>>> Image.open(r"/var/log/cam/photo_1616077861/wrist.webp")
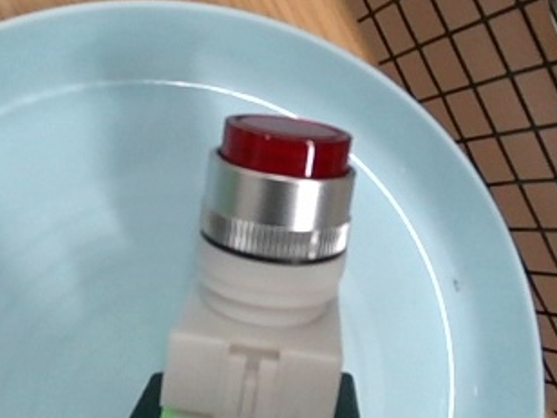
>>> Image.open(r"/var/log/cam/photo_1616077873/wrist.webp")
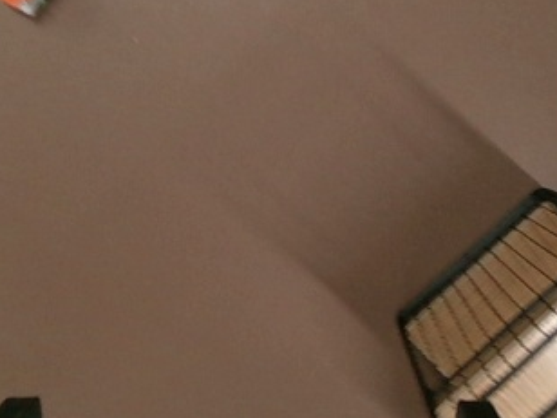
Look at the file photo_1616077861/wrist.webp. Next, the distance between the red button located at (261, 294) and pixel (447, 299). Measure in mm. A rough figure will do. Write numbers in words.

eighty-three millimetres

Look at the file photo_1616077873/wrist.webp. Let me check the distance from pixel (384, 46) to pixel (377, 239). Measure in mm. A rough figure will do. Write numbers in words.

one hundred fifty-four millimetres

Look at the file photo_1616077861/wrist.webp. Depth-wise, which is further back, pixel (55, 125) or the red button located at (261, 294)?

pixel (55, 125)

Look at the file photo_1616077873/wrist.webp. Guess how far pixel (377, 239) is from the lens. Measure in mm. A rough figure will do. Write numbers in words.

five hundred sixty-six millimetres

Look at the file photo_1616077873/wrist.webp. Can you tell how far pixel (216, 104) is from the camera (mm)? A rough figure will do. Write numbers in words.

five hundred fifty-eight millimetres

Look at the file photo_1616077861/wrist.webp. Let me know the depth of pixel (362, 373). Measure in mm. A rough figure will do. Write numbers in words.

one hundred eighty-six millimetres

